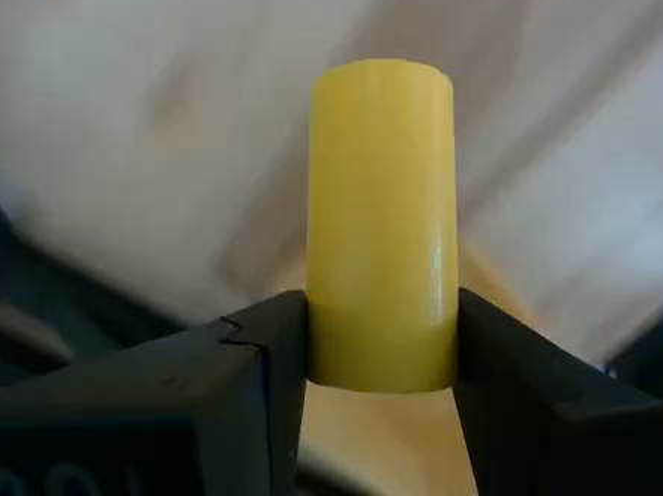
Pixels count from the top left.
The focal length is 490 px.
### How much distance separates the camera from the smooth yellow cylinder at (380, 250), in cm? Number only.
8.8

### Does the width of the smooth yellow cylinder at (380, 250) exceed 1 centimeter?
yep

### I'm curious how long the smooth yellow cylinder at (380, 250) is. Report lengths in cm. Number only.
6.1

